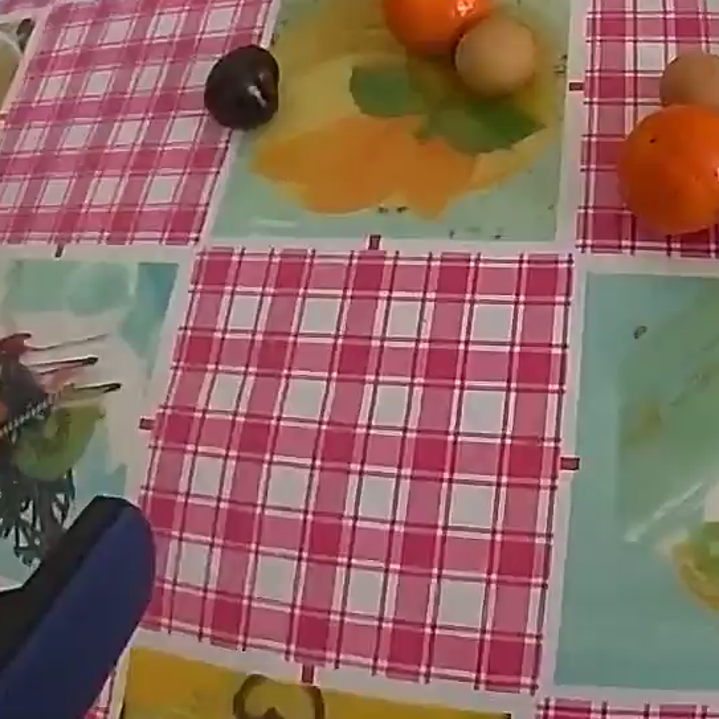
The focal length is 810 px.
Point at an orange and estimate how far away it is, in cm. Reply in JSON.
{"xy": [685, 162], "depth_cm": 21.2}
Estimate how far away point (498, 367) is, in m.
0.226
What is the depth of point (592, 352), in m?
0.223
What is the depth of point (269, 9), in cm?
30.3
